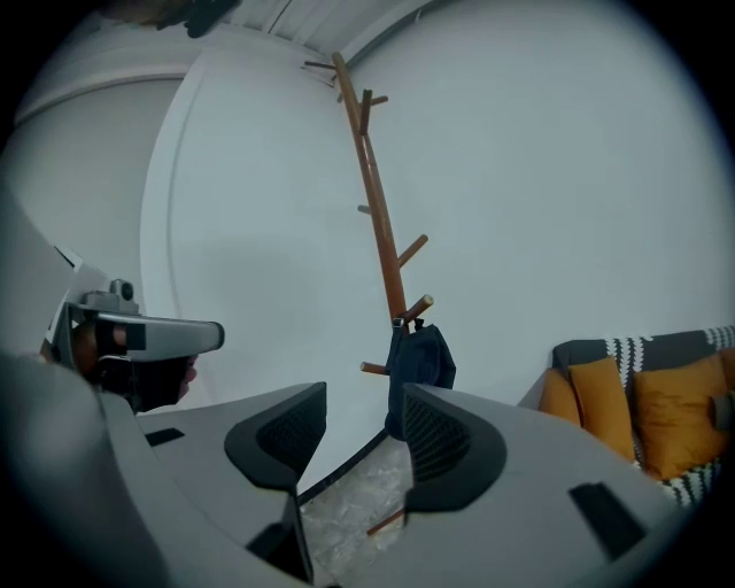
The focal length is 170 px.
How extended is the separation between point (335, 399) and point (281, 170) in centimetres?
98.9

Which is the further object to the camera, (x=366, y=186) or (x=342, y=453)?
(x=342, y=453)

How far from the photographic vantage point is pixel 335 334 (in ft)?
2.367

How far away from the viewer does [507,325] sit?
0.579 m

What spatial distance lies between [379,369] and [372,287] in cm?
59.4

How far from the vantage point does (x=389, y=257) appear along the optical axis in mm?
301

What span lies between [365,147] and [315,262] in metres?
0.473

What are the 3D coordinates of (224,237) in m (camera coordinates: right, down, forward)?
(-0.462, -0.188, 0.452)

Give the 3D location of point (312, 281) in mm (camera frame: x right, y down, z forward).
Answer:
(-214, -52, 663)

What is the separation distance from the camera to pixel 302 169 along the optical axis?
2.067ft

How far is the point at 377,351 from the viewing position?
88.0 cm

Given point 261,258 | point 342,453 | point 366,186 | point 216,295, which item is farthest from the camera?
point 342,453

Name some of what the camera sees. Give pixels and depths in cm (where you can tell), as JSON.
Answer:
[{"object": "stand", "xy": [373, 194], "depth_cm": 28.8}, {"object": "bag", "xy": [419, 358]}]

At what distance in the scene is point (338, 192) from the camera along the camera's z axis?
0.752 metres

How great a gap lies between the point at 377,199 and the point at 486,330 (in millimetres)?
672

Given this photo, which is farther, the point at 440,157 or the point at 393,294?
the point at 440,157

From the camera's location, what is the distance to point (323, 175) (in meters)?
0.698

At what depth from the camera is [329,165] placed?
28.27 inches
